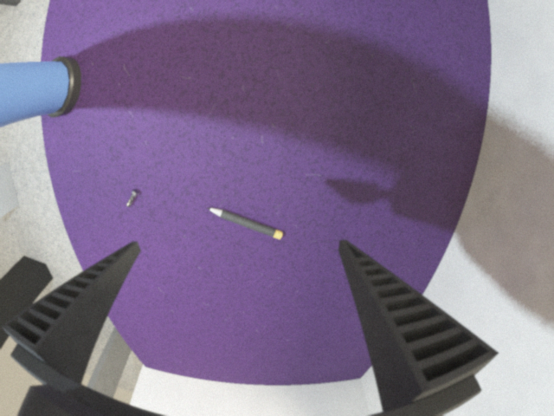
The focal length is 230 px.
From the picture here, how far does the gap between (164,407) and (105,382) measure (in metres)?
1.162

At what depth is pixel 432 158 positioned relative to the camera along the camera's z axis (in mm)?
255

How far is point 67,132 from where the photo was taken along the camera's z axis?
221mm

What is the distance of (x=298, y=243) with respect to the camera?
1.009 feet

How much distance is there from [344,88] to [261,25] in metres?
0.116

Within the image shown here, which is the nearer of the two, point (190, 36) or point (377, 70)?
point (190, 36)

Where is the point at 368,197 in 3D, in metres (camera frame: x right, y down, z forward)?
(0.119, -0.014, 0.279)

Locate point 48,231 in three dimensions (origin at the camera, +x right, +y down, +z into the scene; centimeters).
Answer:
(-173.6, 18.1, 109.7)

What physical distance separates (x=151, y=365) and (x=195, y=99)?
29.13 inches

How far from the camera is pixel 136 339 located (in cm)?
44.1

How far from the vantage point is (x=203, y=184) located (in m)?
0.267

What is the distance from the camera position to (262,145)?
0.816 feet

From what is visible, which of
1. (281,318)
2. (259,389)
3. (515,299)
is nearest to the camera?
(515,299)

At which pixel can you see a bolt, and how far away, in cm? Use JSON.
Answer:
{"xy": [132, 197], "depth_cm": 26.4}

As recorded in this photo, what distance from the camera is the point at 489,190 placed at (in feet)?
0.764

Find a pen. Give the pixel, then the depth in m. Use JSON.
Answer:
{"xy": [247, 223], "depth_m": 0.281}

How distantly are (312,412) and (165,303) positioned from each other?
527 mm

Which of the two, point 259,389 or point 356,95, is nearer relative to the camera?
point 356,95

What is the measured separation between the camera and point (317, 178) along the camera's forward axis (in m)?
0.268
